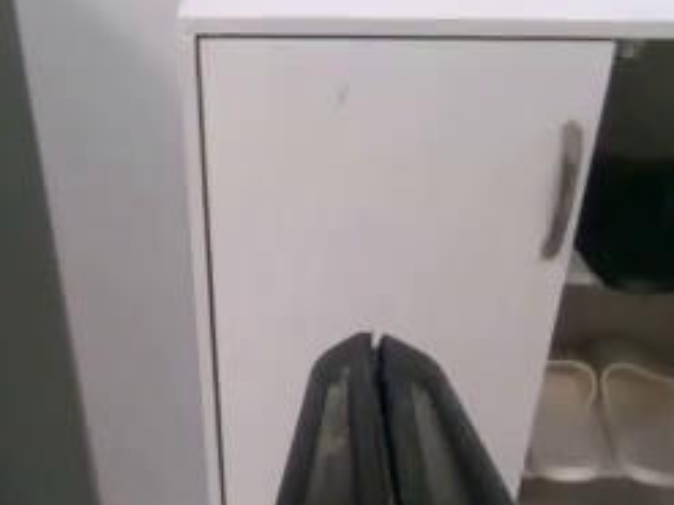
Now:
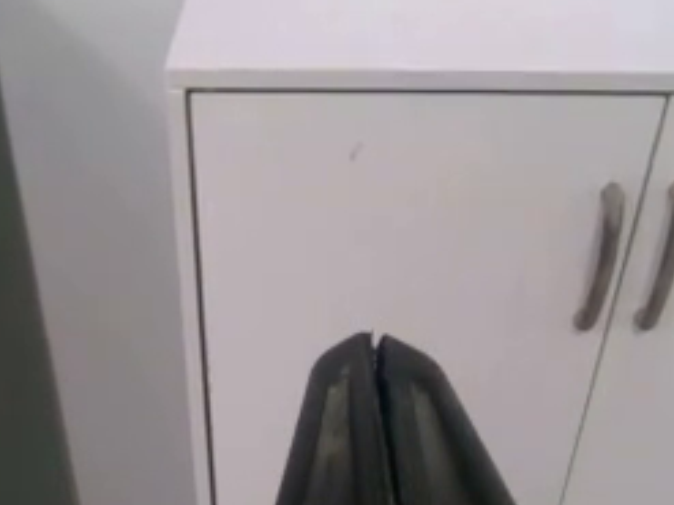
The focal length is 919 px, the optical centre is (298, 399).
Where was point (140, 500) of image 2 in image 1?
[148, 449]
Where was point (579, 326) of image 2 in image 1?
[545, 254]
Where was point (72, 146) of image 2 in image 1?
[87, 107]
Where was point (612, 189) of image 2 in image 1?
[571, 126]
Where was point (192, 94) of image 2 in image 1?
[201, 40]
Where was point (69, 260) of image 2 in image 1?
[84, 216]
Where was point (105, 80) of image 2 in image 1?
[118, 46]
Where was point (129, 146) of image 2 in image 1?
[140, 107]
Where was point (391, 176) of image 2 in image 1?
[374, 115]
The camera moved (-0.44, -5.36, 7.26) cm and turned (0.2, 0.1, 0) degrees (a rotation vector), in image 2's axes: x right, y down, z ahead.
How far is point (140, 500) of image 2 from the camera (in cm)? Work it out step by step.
Same point in image 1: (148, 449)
Lens distortion: small
With the camera's turn undone = (148, 449) rotated by (-0.2, -0.1, 0) degrees = (146, 452)
Disparity in y = 452 - 500 = -48 px
Pixels from centre = 452 - 399 = 53 px
Depth = (focal length * move down - pixels from centre * move ahead) / disparity = (919 * (-5.36) - 53 * 7.26) / (-48) = (-4925.84 - 384.78) / (-48) = -5310.62 / (-48) = 110.6 cm
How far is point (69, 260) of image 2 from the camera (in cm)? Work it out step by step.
Same point in image 1: (84, 216)
Lens distortion: small
With the camera's turn undone = (84, 216) rotated by (-0.2, -0.1, 0) degrees = (82, 219)
Disparity in y = 219 - 260 = -41 px
Pixels from centre = 219 - 399 = -180 px
Depth = (focal length * move down - pixels from centre * move ahead) / disparity = (919 * (-5.36) - (-180) * 7.26) / (-41) = (-4925.84 - (-1306.8)) / (-41) = -3619.04 / (-41) = 88.3 cm
